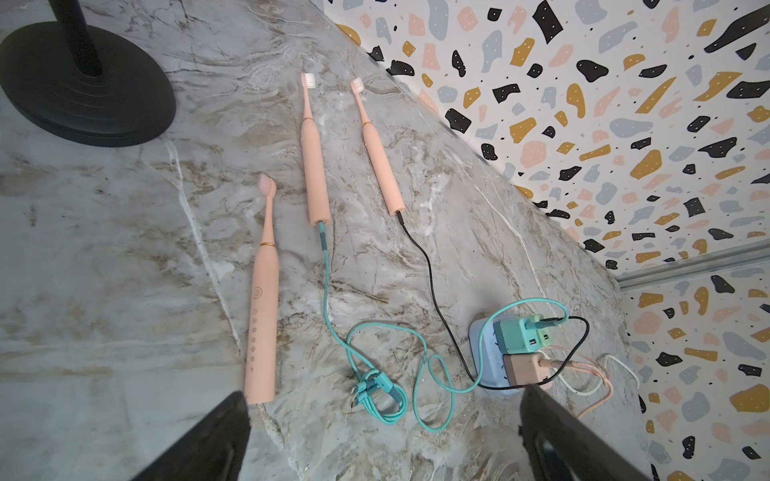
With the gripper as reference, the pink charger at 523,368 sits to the right.
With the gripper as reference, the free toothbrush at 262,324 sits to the left.
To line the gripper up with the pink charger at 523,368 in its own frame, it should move 18.2cm right and 19.3cm down.
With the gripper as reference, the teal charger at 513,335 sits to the right.
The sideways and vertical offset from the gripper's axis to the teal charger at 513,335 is 17.3cm right and 16.3cm down.
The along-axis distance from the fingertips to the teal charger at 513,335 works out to 20.4cm.
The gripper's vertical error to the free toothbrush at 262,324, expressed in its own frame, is 7.8cm down.
